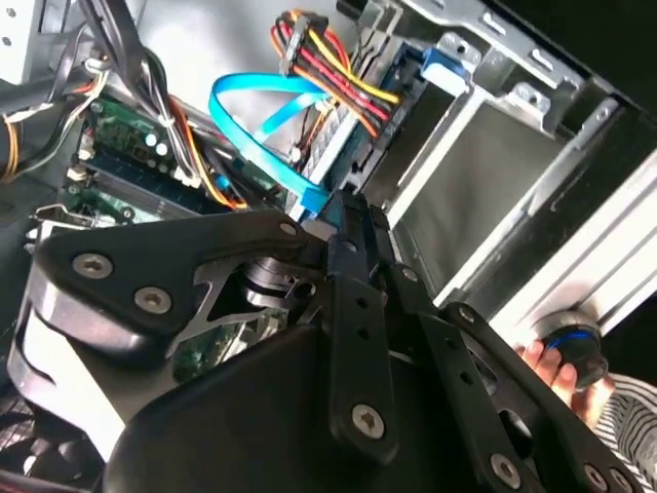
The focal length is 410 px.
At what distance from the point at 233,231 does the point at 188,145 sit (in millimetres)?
173

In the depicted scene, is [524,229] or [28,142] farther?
[28,142]

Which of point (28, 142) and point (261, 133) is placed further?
point (28, 142)

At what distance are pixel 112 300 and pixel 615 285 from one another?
0.467 m

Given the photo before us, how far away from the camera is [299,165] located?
0.246 m

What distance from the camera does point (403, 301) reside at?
11.1 cm

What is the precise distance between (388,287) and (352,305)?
3.4 centimetres

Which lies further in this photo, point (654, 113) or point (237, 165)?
point (237, 165)

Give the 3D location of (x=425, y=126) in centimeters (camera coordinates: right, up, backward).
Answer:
(4.1, 4.8, -16.7)

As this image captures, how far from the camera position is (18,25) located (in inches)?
5.40

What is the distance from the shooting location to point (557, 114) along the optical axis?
0.153m

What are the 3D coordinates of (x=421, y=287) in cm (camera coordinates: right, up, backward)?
(2.8, -1.3, -12.1)

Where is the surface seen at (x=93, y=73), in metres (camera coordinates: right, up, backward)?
(-0.149, 0.109, -0.258)

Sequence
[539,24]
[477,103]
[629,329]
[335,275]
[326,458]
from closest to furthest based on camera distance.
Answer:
[326,458] → [335,275] → [539,24] → [477,103] → [629,329]

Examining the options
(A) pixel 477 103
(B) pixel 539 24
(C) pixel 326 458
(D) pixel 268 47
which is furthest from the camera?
(D) pixel 268 47

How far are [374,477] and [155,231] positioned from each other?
0.205ft

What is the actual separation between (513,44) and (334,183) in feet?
0.283

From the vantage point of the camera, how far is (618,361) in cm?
67.7

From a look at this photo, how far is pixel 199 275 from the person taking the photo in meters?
0.087

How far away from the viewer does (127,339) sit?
0.066m

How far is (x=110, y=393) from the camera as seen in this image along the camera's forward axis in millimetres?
63

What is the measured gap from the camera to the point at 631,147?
151 mm

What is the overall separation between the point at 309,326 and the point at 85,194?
1.004ft
